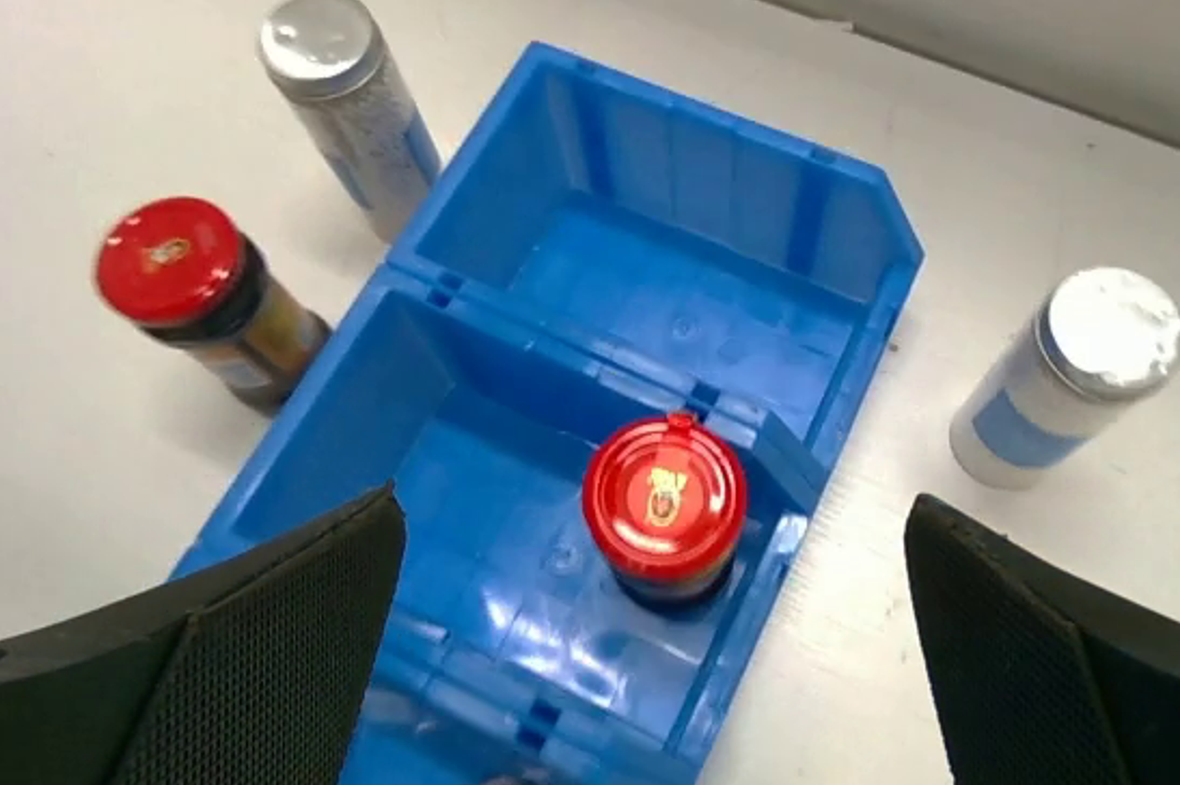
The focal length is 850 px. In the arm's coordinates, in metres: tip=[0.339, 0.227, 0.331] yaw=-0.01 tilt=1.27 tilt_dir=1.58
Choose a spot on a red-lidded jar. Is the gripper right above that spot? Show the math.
Red-lidded jar: at (665, 497)
Spot straight below the gripper: (693, 674)
Offset right in the picture ≈ -0.008 m
Offset up in the picture ≈ 0.056 m
Picture right, in the arm's axes = (cos(yaw), sin(yaw)) = (cos(-0.01), sin(-0.01)) = (1.000, -0.010)
Picture up, in the arm's axes = (-sin(yaw), cos(yaw)) = (0.010, 1.000)
Move = offset right × picture right + offset up × picture up = -0.008 × (1.000, -0.010) + 0.056 × (0.010, 1.000) = (-0.007, 0.056) m
Goal = tip + move = (0.339, 0.227) + (-0.007, 0.056) = (0.332, 0.283) m
Length of the move = √((-0.007)² + 0.056²) = 0.056 m
Lined up (within 0.02 m)? 0.056 ≥ 0.02, so no
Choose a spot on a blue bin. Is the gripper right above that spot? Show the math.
Blue bin: at (626, 253)
Spot straight below the gripper: (693, 674)
Offset right in the picture ≈ -0.044 m
Offset up in the picture ≈ 0.255 m
Picture right, in the arm's axes = (cos(yaw), sin(yaw)) = (cos(-0.01), sin(-0.01)) = (1.000, -0.010)
Picture up, in the arm's axes = (-sin(yaw), cos(yaw)) = (0.010, 1.000)
Move = offset right × picture right + offset up × picture up = -0.044 × (1.000, -0.010) + 0.255 × (0.010, 1.000) = (-0.041, 0.255) m
Goal = tip + move = (0.339, 0.227) + (-0.041, 0.255) = (0.298, 0.482) m
Length of the move = √((-0.041)² + 0.255²) = 0.258 m
Lined up (within 0.02 m)? 0.258 ≥ 0.02, so no
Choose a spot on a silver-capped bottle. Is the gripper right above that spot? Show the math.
Silver-capped bottle: at (324, 50)
Spot straight below the gripper: (693, 674)
Offset right in the picture ≈ -0.179 m
Offset up in the picture ≈ 0.276 m
Picture right, in the arm's axes = (cos(yaw), sin(yaw)) = (cos(-0.01), sin(-0.01)) = (1.000, -0.010)
Picture up, in the arm's axes = (-sin(yaw), cos(yaw)) = (0.010, 1.000)
Move = offset right × picture right + offset up × picture up = -0.179 × (1.000, -0.010) + 0.276 × (0.010, 1.000) = (-0.176, 0.278) m
Goal = tip + move = (0.339, 0.227) + (-0.176, 0.278) = (0.163, 0.505) m
Length of the move = √((-0.176)² + 0.278²) = 0.329 m
Lined up (within 0.02 m)? 0.329 ≥ 0.02, so no
